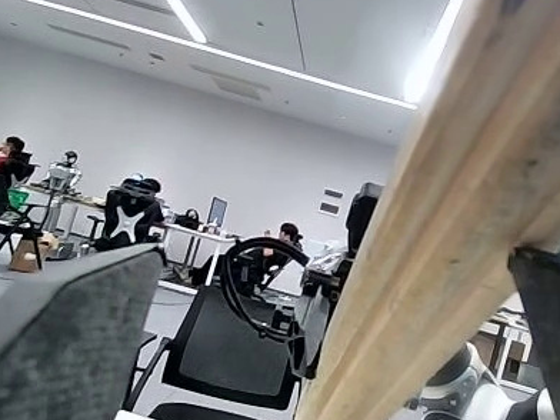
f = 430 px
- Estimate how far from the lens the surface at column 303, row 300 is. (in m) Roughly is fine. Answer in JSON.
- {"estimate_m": 0.24}
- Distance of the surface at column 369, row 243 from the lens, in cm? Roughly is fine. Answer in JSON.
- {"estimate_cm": 11}
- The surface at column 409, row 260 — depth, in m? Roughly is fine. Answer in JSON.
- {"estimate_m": 0.10}
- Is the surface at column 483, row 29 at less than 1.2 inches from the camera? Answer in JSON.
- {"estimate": false}
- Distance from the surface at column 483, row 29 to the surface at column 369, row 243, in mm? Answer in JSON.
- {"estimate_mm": 59}
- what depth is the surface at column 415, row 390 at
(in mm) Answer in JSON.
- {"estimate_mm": 145}
